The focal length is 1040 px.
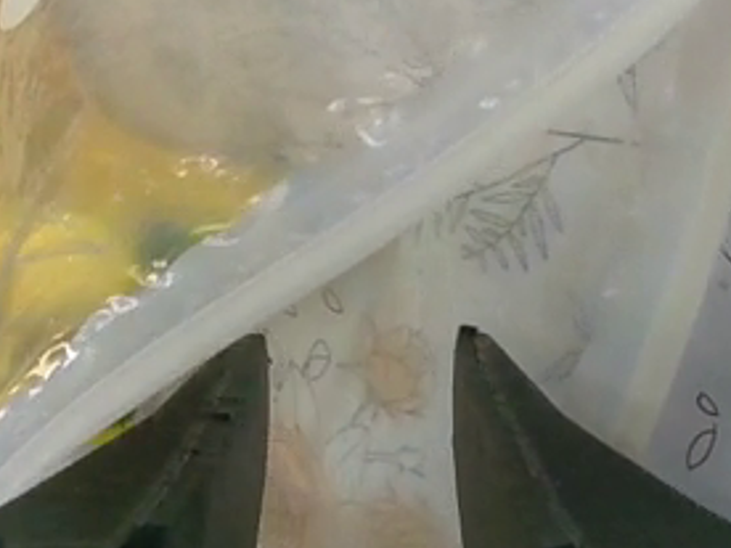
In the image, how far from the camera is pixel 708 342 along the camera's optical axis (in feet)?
0.494

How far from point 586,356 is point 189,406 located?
7.6 centimetres

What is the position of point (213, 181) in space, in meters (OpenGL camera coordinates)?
(-0.032, 0.019, -0.217)

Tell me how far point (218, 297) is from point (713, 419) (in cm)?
10.2

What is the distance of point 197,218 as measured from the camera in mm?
215

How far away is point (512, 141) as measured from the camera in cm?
17.1

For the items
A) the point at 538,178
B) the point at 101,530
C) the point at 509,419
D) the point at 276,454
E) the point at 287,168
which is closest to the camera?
the point at 101,530

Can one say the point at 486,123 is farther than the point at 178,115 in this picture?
No

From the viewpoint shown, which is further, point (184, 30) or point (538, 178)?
point (184, 30)

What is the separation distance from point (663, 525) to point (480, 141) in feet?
0.336

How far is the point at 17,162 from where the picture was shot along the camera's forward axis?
0.741ft

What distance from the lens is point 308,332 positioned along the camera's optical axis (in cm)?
22.0

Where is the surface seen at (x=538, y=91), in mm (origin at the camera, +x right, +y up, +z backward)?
(28, 29, -166)

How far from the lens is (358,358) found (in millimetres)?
209

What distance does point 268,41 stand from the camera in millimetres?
208

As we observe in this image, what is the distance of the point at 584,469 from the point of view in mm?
95

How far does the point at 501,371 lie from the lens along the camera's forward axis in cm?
12.7

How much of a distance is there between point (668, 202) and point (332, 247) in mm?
71

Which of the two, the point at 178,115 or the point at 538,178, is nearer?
the point at 538,178

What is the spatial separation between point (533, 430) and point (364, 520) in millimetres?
115

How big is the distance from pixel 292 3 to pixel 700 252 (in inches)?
3.80

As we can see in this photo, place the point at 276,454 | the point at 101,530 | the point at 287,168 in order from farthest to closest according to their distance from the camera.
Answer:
the point at 276,454 → the point at 287,168 → the point at 101,530

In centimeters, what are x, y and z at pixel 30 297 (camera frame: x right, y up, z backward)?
(-6.9, -0.5, -21.5)
